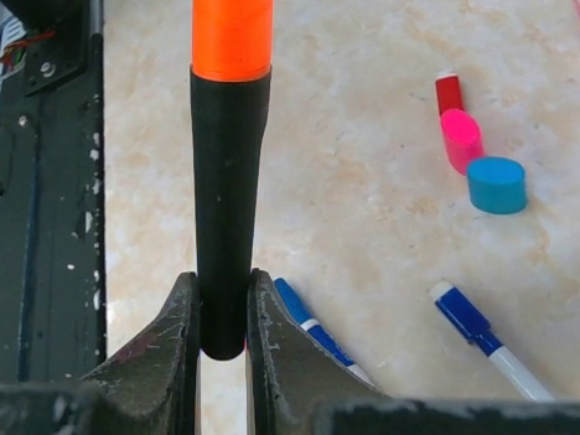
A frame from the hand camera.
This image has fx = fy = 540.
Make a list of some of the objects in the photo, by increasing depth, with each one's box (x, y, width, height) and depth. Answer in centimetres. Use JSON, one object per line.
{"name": "blue and white marker", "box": [429, 281, 125, 121], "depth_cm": 24.2}
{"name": "blue cap", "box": [430, 281, 72, 75], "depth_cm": 24.5}
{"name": "blue cap", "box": [466, 156, 62, 58], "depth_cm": 24.7}
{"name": "pink cap", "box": [440, 109, 45, 66], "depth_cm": 26.3}
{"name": "blue cap", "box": [274, 278, 38, 47], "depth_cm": 28.6}
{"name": "red cap", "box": [435, 74, 30, 41], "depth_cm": 29.9}

